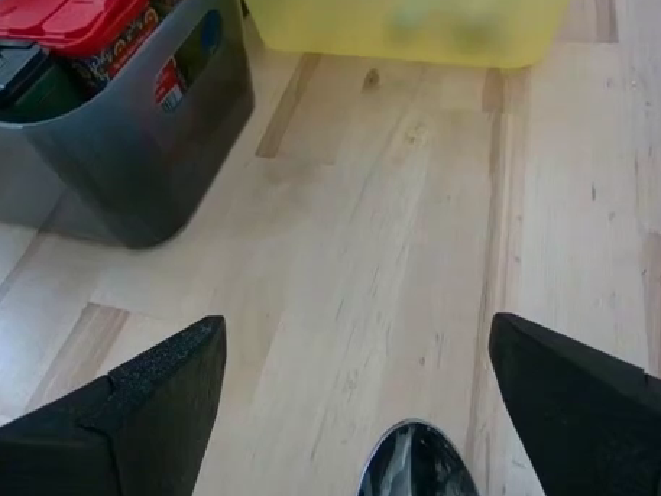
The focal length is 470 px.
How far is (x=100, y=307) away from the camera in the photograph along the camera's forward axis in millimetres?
199

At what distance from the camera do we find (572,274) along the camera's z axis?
0.600 ft

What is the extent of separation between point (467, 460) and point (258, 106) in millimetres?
205

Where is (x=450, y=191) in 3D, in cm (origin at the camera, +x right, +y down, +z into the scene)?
(5.4, -2.5, 21.3)

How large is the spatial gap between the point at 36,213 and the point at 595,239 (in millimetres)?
244

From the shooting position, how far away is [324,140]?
0.791 ft

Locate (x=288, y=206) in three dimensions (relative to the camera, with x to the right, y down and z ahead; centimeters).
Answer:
(-2.0, -2.0, 21.9)

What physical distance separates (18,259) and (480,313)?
212mm

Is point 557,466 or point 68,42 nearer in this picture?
point 557,466

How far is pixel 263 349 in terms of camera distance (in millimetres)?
180

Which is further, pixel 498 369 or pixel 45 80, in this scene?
pixel 45 80

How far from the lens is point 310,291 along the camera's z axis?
0.19 metres

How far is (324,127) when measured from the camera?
0.25 meters

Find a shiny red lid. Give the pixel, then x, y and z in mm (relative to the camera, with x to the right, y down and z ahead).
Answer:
[67,13], at (-100, -89, 174)

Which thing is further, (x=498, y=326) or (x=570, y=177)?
(x=570, y=177)

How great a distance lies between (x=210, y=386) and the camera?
0.09 m

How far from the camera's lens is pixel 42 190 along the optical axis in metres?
0.19
